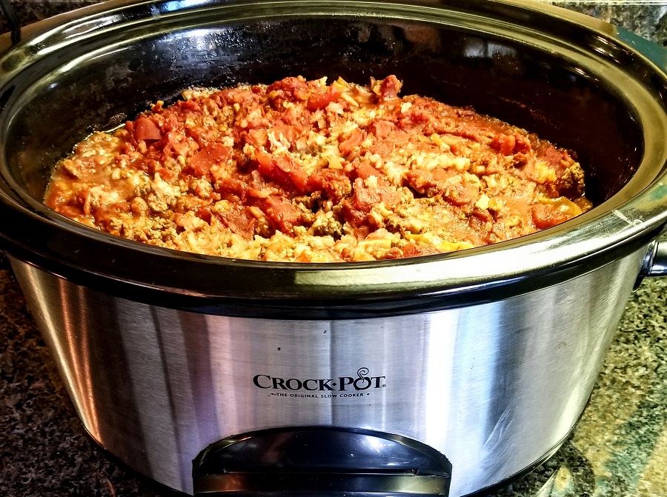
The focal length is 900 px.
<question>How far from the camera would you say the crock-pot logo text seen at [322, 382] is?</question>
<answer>About 42.6 cm</answer>
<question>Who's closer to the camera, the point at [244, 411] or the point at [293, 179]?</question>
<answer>The point at [244, 411]</answer>
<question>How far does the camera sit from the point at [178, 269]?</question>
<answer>About 39.6 cm</answer>
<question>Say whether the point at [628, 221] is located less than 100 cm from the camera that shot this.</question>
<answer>Yes</answer>
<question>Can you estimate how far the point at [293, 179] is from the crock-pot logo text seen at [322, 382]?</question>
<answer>About 20.4 cm</answer>
